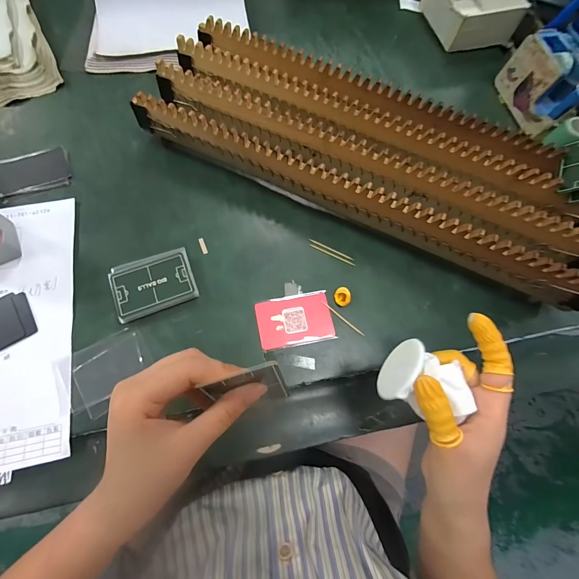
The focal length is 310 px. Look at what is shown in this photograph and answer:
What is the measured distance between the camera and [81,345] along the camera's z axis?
1.080ft

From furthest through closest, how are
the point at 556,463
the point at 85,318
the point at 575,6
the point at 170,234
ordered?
the point at 556,463 > the point at 575,6 > the point at 170,234 > the point at 85,318

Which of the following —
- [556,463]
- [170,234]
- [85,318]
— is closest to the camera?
[85,318]

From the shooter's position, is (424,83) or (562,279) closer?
(562,279)

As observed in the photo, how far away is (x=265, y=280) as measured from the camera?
0.374m

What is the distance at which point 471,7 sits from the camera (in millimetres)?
560

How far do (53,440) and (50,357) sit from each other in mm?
81

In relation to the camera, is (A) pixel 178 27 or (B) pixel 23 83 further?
(A) pixel 178 27

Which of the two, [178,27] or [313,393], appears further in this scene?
[178,27]

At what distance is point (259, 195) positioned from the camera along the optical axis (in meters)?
0.403

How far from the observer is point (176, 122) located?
0.358 metres

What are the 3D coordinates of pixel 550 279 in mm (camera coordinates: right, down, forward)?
(277, -13, 349)

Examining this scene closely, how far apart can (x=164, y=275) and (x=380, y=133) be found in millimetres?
323

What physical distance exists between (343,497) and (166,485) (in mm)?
200

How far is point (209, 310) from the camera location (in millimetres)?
356

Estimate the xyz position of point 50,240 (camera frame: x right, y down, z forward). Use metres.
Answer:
(-0.293, -0.060, 0.357)

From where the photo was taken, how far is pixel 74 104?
420 mm

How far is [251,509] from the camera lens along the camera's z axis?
34.3 cm

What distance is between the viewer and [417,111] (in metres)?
0.394

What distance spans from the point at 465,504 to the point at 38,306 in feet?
1.467

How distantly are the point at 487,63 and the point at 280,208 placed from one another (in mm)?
469

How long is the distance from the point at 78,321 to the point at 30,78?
1.275ft

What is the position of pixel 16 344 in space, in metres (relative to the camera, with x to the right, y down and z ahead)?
(-0.295, 0.058, 0.322)
